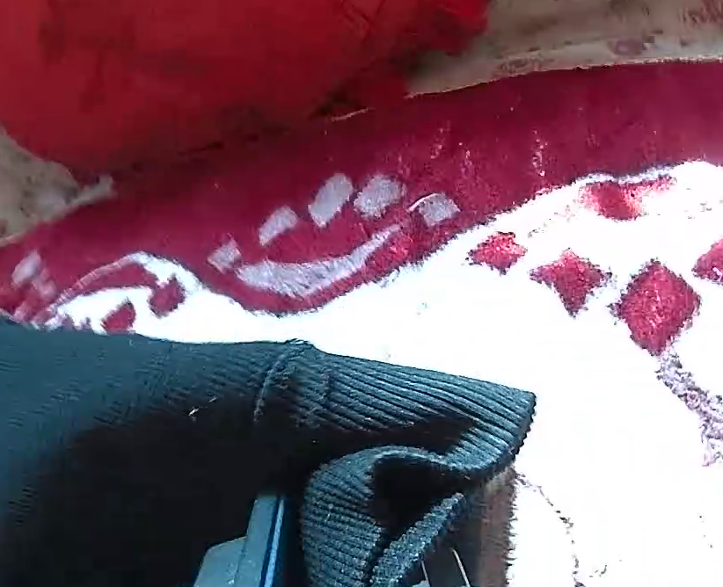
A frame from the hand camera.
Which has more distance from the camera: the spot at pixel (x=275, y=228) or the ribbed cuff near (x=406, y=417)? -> The spot at pixel (x=275, y=228).
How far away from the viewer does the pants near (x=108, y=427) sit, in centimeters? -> Approx. 12 cm.
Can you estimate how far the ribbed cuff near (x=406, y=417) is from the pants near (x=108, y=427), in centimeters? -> Approx. 7 cm.
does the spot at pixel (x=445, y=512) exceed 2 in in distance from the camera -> Yep.
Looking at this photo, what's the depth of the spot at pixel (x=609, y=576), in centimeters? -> Approx. 11 cm.
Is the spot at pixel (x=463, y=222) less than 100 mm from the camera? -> Nope.
